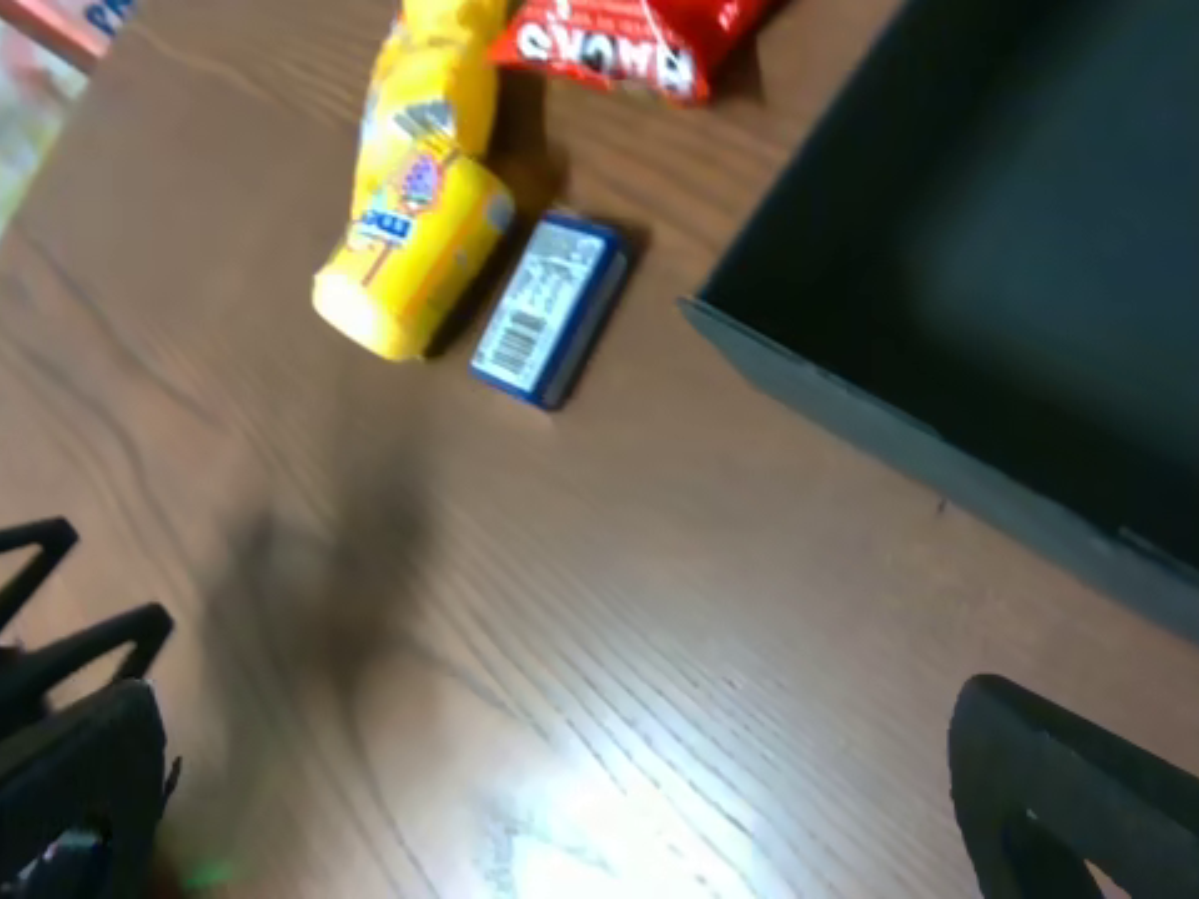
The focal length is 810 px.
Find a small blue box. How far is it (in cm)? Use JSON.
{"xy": [555, 303], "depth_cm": 32.7}
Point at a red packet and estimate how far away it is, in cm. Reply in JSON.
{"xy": [648, 46], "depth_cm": 31.8}
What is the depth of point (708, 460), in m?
0.299
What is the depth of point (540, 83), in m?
0.400
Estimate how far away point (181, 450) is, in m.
0.475
